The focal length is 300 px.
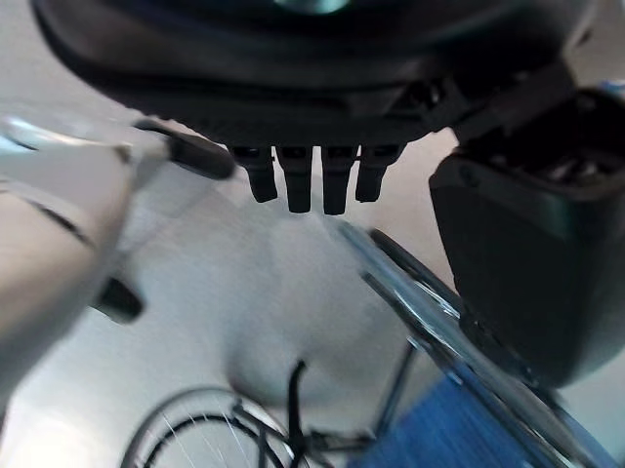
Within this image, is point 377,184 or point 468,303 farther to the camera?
point 377,184

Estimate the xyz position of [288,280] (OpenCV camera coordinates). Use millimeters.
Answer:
(-88, 85, 688)

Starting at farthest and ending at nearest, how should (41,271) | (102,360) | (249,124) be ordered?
(102,360) → (41,271) → (249,124)

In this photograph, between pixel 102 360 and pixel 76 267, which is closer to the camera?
pixel 76 267

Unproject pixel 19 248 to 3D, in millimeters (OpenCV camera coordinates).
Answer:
(-146, 2, 139)

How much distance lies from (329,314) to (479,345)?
0.64m

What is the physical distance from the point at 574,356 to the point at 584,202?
0.127 feet

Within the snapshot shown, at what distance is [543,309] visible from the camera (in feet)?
0.20

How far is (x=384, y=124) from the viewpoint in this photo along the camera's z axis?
66 mm

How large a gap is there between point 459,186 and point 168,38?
0.06 m

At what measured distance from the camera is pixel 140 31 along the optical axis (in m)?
0.04

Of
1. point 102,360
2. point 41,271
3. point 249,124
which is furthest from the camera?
point 102,360

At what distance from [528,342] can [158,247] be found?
27.07 inches

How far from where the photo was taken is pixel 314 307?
71.1cm

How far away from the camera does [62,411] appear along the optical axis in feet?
2.18

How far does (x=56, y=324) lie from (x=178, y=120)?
15.2cm

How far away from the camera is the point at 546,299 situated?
0.06m

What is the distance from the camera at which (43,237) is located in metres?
0.15

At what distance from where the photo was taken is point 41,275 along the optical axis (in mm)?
142

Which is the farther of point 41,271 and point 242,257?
point 242,257

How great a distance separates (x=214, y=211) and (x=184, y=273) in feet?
0.50

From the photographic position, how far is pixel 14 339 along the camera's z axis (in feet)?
0.42

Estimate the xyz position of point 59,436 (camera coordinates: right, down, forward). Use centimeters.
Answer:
(-62.2, 45.0, 67.5)
